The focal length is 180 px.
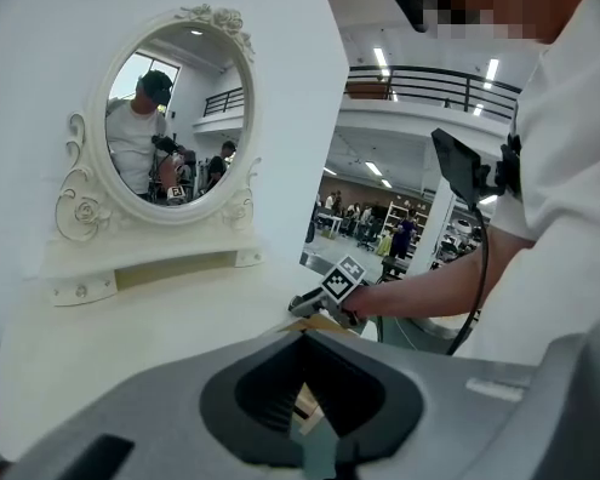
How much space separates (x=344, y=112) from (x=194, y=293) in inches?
161.07

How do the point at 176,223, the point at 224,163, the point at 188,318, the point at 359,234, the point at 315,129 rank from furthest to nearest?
the point at 359,234 > the point at 315,129 > the point at 224,163 > the point at 176,223 > the point at 188,318

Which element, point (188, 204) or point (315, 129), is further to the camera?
point (315, 129)

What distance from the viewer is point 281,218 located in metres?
1.050

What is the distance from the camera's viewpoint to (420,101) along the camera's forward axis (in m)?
2.609

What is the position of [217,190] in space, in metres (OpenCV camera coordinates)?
(-0.305, -0.184, 0.632)

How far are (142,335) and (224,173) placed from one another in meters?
0.586

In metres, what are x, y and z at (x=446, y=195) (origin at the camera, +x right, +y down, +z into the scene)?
(2.229, -0.686, 2.326)

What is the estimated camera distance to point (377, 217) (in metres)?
5.010

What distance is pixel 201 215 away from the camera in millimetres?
604

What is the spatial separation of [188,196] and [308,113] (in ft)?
2.563

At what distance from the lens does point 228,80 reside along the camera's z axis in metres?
0.570

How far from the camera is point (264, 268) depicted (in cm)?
76.8

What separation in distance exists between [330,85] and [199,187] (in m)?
1.062

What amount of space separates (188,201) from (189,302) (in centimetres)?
35.2

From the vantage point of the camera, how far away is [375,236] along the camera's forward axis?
508.8 cm

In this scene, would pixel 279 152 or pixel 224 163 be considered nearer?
pixel 224 163

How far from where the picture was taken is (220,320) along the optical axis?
0.417 meters

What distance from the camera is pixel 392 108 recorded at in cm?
267.4

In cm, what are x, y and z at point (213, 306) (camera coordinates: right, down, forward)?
(-23.8, 18.3, 45.9)

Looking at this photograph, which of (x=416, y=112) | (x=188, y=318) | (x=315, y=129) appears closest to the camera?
(x=188, y=318)

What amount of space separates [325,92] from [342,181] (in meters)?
4.375

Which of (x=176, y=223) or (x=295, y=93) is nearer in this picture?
(x=176, y=223)
